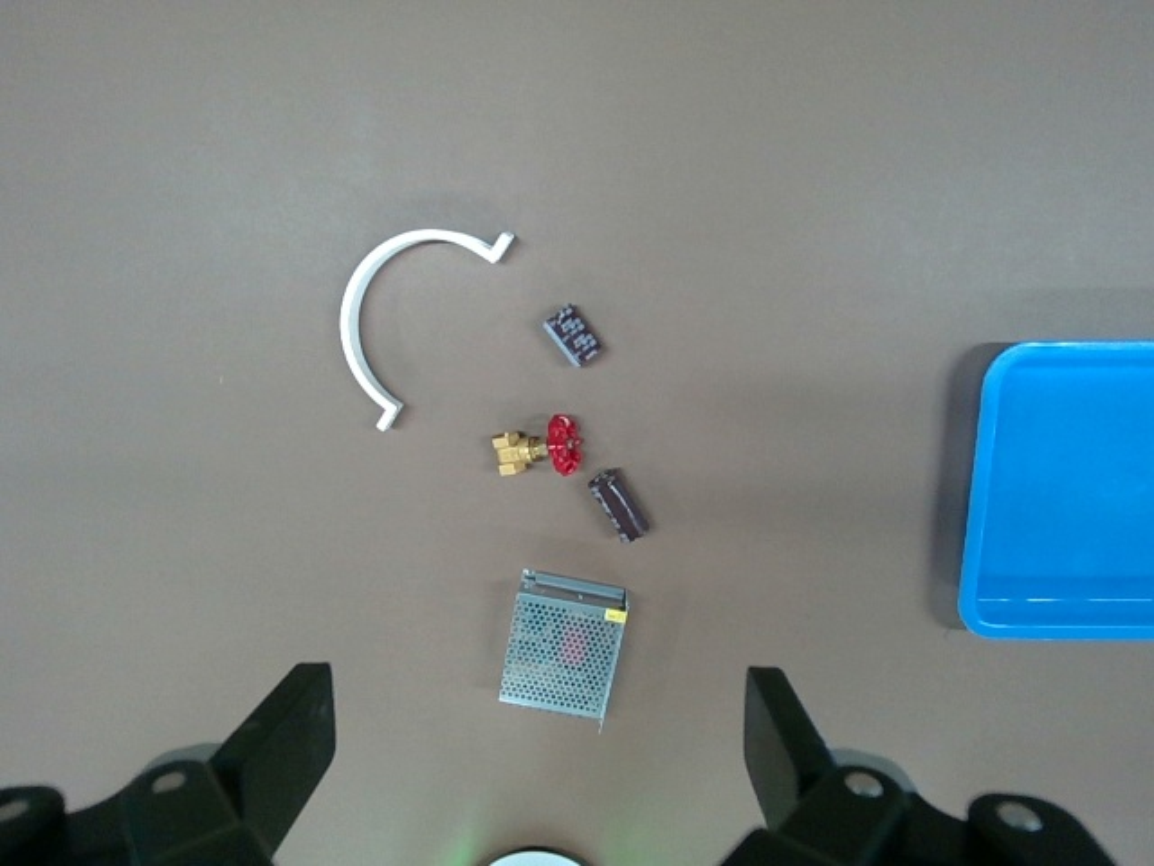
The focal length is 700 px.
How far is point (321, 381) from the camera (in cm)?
62.0
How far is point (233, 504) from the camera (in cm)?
64.5
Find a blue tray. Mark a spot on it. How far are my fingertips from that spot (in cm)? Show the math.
Where the fingertips would meet: pixel (538, 705), depth ≈ 16.4 cm
Blue tray: pixel (983, 489), depth ≈ 58.9 cm
Forward = object depth − fingertip depth = 58.9 − 16.4 = 42.5 cm
Right of the fingertips ≈ 35.0 cm
Down from the fingertips ≈ -2.1 cm
Straight-line distance = √(forward² + right² + down²) = √(42.5² + 35.0² + (-2.1)²) = 55.1 cm
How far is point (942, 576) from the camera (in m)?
0.642
